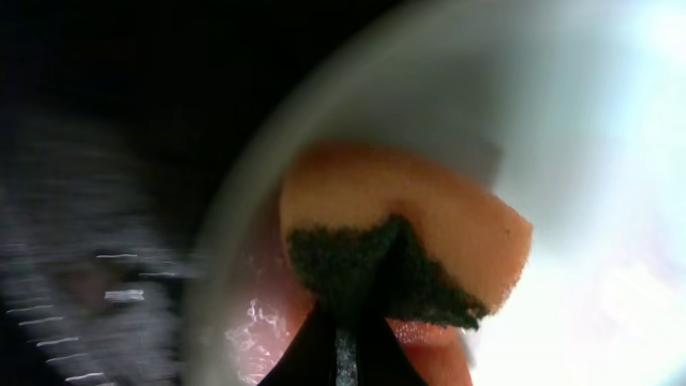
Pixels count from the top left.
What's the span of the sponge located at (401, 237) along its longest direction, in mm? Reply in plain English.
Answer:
I make the sponge located at (401, 237) about 68 millimeters.
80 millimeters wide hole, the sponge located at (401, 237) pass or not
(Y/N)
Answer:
Y
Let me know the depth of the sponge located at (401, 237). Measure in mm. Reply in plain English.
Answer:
Its depth is about 86 millimeters.
